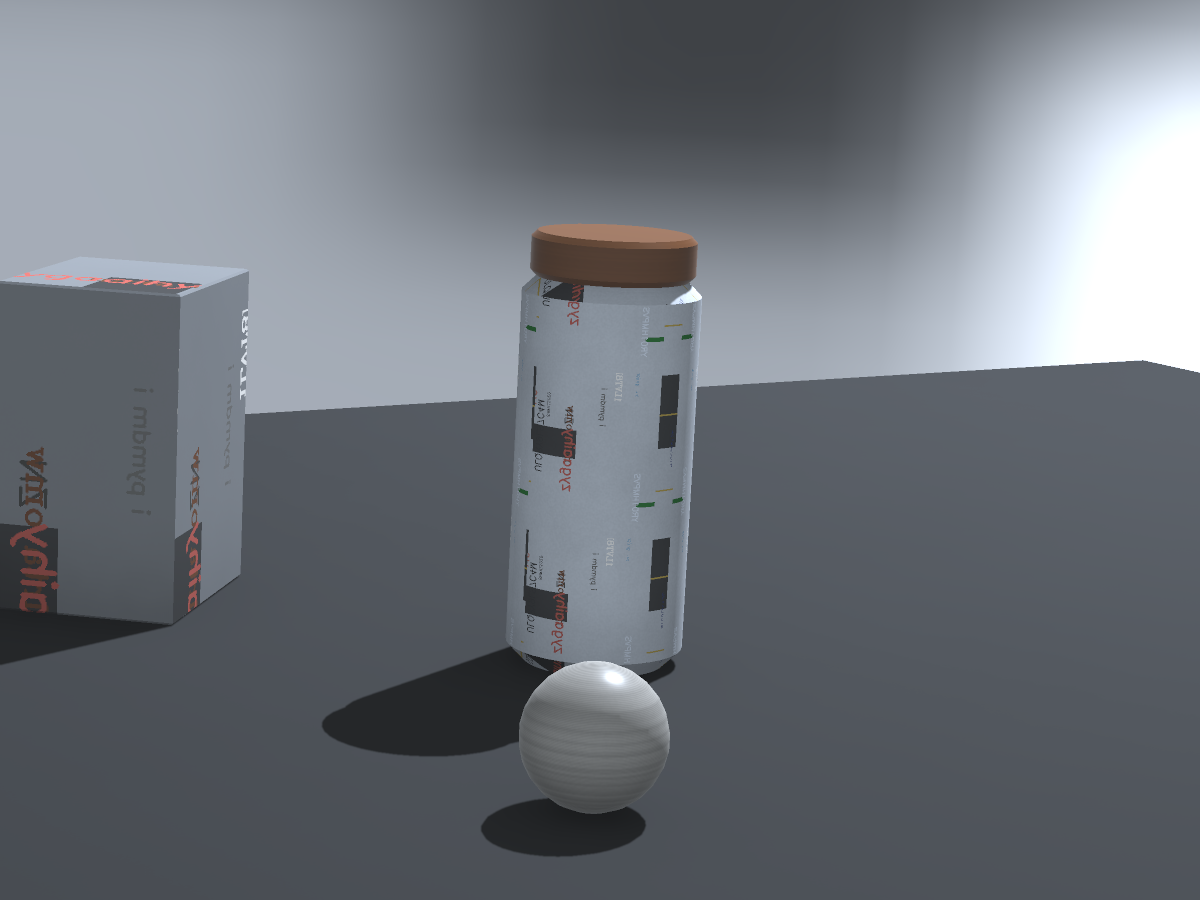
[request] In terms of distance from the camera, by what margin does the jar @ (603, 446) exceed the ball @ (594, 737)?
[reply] 5.7 inches.
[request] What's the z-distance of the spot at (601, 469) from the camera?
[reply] 36.0 inches.
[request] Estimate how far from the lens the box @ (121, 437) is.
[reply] 37.9 inches.
